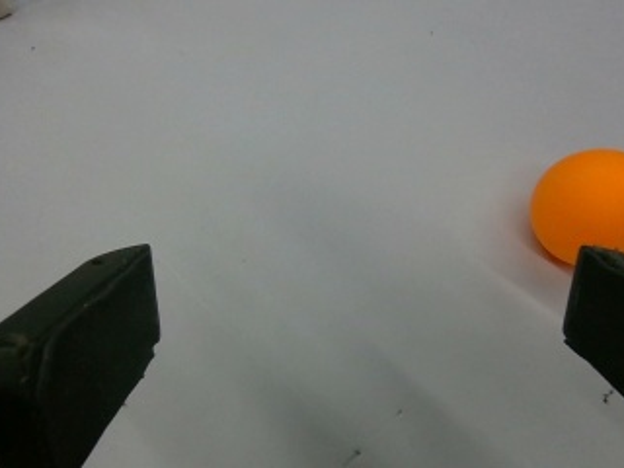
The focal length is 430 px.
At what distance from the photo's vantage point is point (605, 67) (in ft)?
0.678

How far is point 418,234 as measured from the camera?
161 millimetres

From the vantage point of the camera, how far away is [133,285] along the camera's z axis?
0.252 feet

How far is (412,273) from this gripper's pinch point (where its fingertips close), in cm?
4.8

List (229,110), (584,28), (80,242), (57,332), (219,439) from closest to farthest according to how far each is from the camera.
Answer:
(57,332), (219,439), (80,242), (229,110), (584,28)

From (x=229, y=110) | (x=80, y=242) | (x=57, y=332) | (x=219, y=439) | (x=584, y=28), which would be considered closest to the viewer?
(x=57, y=332)

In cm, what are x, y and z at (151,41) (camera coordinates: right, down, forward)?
(-8.5, -10.2, 22.7)

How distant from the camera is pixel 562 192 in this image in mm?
134

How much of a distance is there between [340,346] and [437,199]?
2.81 inches

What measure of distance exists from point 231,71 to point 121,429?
0.165 metres

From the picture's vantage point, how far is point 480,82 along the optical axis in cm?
20.3

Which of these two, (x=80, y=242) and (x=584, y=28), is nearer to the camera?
(x=80, y=242)

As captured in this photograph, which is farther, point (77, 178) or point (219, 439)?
point (77, 178)

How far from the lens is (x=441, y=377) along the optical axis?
0.134 meters

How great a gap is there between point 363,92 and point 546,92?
0.088m

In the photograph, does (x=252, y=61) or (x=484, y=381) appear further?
(x=252, y=61)

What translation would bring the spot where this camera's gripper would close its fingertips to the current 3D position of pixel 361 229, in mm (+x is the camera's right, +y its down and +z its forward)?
(7, -8, 51)

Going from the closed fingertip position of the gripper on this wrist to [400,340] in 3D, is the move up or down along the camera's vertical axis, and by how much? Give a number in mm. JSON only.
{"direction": "down", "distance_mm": 29}

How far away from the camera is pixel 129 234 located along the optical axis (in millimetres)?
165

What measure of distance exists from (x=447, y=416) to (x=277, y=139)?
12.8 cm

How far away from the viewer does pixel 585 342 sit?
82mm

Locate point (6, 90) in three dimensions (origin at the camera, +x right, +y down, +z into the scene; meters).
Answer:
(-0.149, -0.070, 0.210)

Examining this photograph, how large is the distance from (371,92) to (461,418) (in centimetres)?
14.5

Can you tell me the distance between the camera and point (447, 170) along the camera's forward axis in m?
0.176

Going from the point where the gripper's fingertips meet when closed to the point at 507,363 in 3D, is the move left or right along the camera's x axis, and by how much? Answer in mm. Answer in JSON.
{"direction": "right", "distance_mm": 51}

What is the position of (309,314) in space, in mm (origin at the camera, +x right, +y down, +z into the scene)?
(-1, 28, 146)
